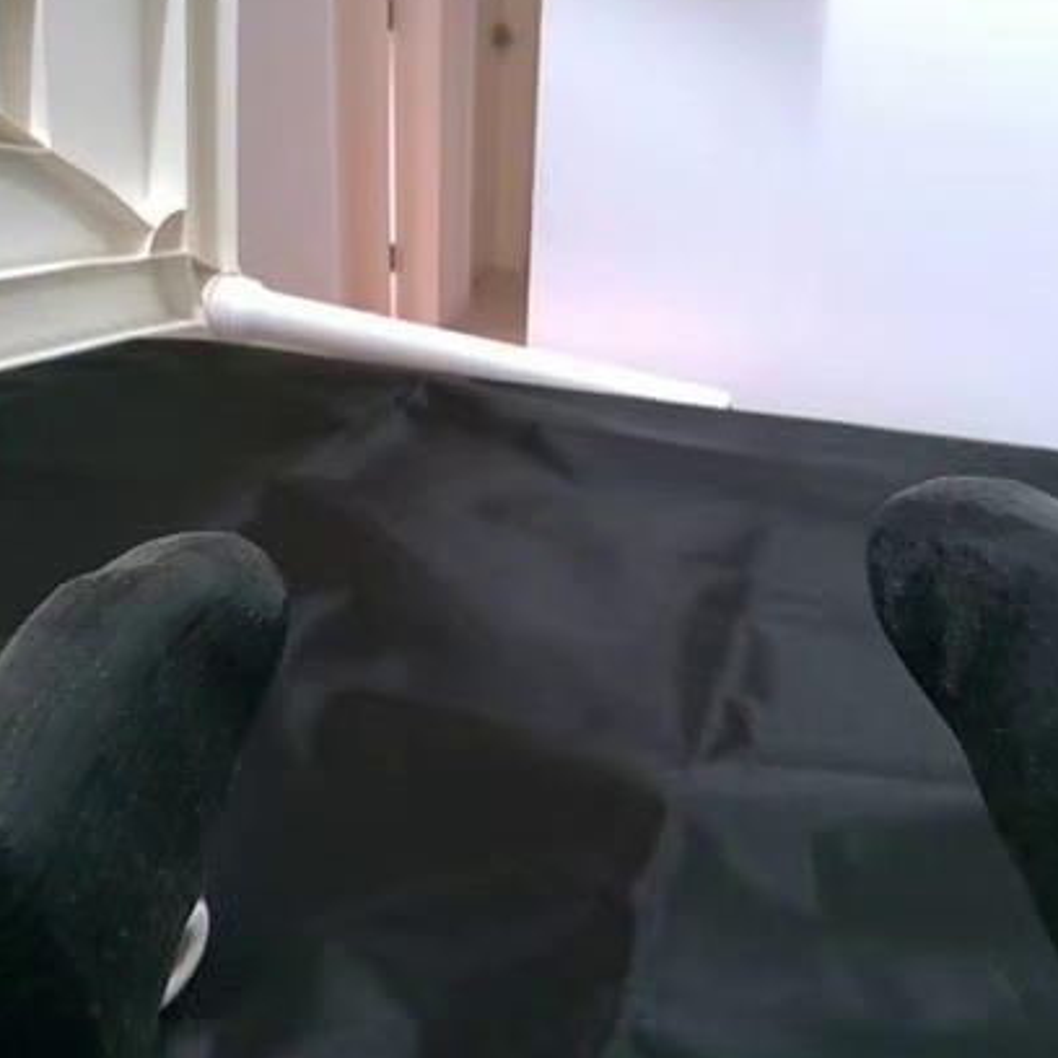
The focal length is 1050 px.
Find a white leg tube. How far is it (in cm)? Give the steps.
Location: (250, 312)
Endpoints: (205, 302), (729, 406)
Apparent size = √((729 - 205)² + (406 - 302)²) = 534 px
Actual size ≈ 36.9 cm
Distance = focal length × actual size / apparent size = 1050 × 36.9 / 534 = 72.6 cm
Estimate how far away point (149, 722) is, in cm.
7.2
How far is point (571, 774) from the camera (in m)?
0.316
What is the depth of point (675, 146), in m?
0.687
